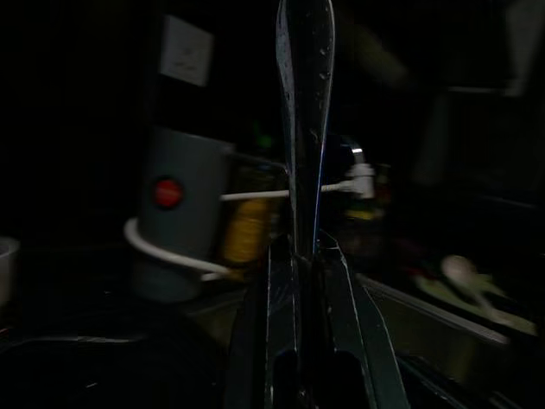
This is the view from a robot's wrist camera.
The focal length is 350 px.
What's the z-distance of the point at <264, 152> from the camera? A rough figure will do.
Answer: 60 cm
Nearer to camera: the point at <324, 76>, or the point at <24, 348>?
Answer: the point at <324, 76>
Say which is nearer to the lens: the point at <291, 16> or the point at <403, 253>.
Answer: the point at <291, 16>
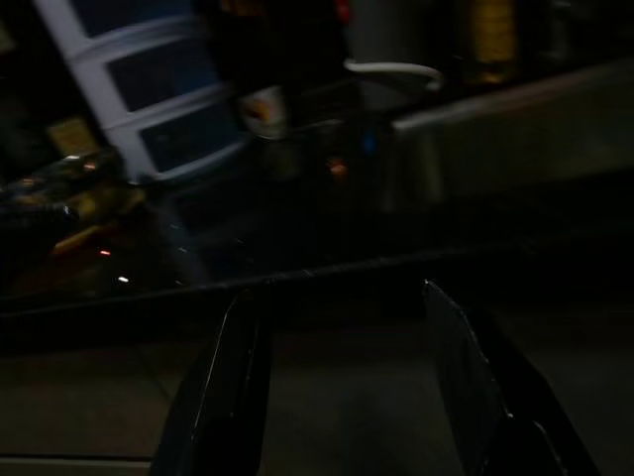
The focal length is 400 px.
What's the z-distance of the point at <480, 353> from the camera? A rough figure will do.
Answer: 8 cm
Nearer to camera: the point at <479, 347>, or the point at <396, 107>?
Answer: the point at <479, 347>
Say which is nearer to the lens: the point at <132, 298> or the point at <413, 64>.
Answer: the point at <132, 298>
